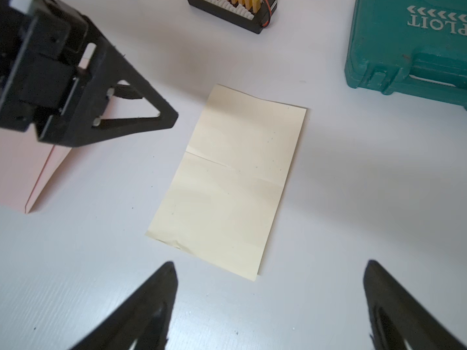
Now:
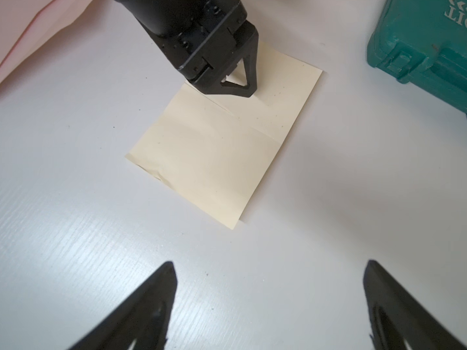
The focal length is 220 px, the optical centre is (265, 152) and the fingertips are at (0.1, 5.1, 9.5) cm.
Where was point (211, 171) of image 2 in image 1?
[223, 228]
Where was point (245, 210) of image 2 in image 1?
[262, 260]
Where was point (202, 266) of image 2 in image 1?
[230, 326]
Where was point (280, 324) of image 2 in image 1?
out of view
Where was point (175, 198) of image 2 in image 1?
[195, 262]
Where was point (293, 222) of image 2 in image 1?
[310, 260]
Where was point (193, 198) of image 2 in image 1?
[211, 258]
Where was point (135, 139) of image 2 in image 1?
[151, 215]
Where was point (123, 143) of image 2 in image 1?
[141, 221]
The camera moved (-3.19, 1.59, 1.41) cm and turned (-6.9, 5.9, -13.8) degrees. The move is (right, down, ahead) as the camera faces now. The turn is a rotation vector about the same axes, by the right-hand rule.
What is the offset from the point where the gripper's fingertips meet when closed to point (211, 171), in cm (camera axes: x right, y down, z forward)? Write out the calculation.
In image 1: (223, 228)
Lens distortion: small
With the camera's turn undone = (223, 228) rotated by (6.9, -5.9, 13.8) degrees = (187, 187)
Shift in x = 187 - 211 = -24 px
Pixels from centre = 187 - 265 = -78 px
Depth = (focal length * move right - pixels from centre * move ahead) / shift = (220 * (-3.19) - (-78) * 1.41) / (-24) = (-701.8 - (-109.98)) / (-24) = -591.82 / (-24) = 24.7 cm
Right of the camera = (x - centre x) * depth / focal length = (211 - 265) * 24.7 / 220 = -6.1 cm
Down from the camera = (y - centre y) * depth / focal length = (171 - 152) * 24.7 / 220 = 2.1 cm
From the fingertips = (right, down, depth) - fingertips = (-6.1, 2.1, 24.7) - (0.1, 5.1, 9.5) = (-6.2, -3.0, 15.2) cm
Between the fingers? no
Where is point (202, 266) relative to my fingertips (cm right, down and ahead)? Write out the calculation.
In image 1: (230, 326)
Lens distortion: small, but non-square pixels can throw off triangulation
Estimated depth ~ 23.4 cm
Right of the camera ~ -6.8 cm
Down from the camera ~ 11.4 cm
From the fingertips = (right, down, depth) - fingertips = (-6.8, 11.4, 23.4) - (0.1, 5.1, 9.5) = (-6.9, 6.3, 13.9) cm
Between the fingers? no
